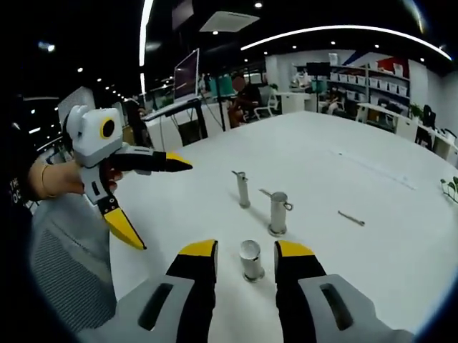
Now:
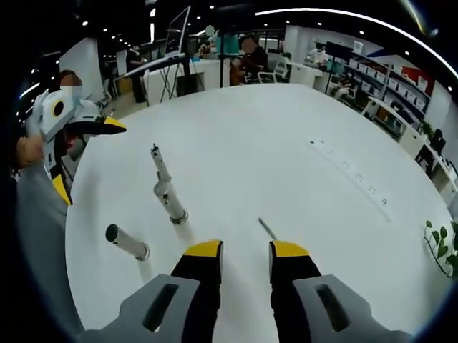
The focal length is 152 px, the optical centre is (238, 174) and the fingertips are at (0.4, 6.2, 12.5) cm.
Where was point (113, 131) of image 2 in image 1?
[176, 168]
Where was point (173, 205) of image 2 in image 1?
[277, 221]
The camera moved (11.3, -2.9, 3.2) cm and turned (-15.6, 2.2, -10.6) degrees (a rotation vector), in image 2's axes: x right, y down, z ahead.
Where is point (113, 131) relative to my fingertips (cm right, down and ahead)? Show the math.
Same point in image 1: (176, 168)
Lens distortion: too large to triangulate
Estimated depth ≈ 18.6 cm
Right of the camera ≈ -21.5 cm
Down from the camera ≈ -7.4 cm
From the fingertips = (right, down, depth) - fingertips = (-21.5, -7.4, 18.6) - (0.4, 6.2, 12.5) = (-21.9, -13.6, 6.1) cm
Between the fingers? no
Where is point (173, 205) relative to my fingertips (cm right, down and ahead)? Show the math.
Same point in image 1: (277, 221)
Lens distortion: too large to triangulate
Estimated depth ≈ 15.4 cm
Right of the camera ≈ -7.2 cm
Down from the camera ≈ 3.4 cm
From the fingertips = (right, down, depth) - fingertips = (-7.2, 3.4, 15.4) - (0.4, 6.2, 12.5) = (-7.6, -2.8, 2.9) cm
Between the fingers? no
